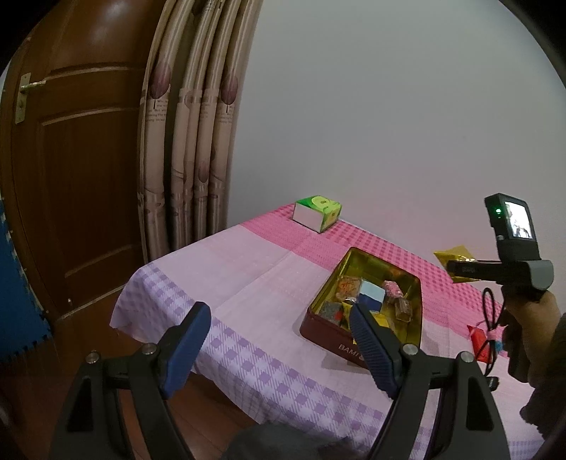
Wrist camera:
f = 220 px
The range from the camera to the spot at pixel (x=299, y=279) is 0.408 m.
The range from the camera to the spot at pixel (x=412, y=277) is 0.399 m.
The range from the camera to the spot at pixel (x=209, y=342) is 0.253 m.
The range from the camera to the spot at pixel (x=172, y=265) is 0.363 m.
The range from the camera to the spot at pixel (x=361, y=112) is 0.547 m.
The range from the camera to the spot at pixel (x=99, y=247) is 0.693 m.
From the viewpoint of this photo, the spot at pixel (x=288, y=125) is 0.698 m away.
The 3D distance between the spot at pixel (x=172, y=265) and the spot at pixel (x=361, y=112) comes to 0.652 m.
